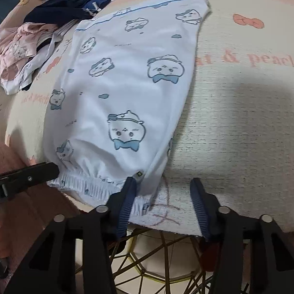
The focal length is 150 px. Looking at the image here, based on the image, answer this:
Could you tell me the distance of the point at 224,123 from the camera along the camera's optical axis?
15.8cm

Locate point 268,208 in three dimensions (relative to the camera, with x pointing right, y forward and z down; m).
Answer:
(0.140, 0.121, 0.074)

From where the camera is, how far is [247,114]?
151 millimetres

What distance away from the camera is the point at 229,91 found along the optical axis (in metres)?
0.163

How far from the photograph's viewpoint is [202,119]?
0.548 feet

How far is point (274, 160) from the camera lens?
128 millimetres

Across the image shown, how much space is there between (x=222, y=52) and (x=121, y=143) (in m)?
0.202

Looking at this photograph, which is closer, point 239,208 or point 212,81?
point 239,208

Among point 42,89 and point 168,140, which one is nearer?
point 168,140

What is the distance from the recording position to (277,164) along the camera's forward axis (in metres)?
0.125

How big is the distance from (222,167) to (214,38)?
0.210 metres

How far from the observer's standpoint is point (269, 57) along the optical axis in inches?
5.65

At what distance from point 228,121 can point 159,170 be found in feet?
0.330

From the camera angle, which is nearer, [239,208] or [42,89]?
[239,208]

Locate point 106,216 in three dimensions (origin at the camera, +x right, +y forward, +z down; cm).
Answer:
(-2.5, 8.0, 4.1)

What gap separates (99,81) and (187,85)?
0.136m

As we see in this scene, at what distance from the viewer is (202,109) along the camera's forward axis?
0.555ft
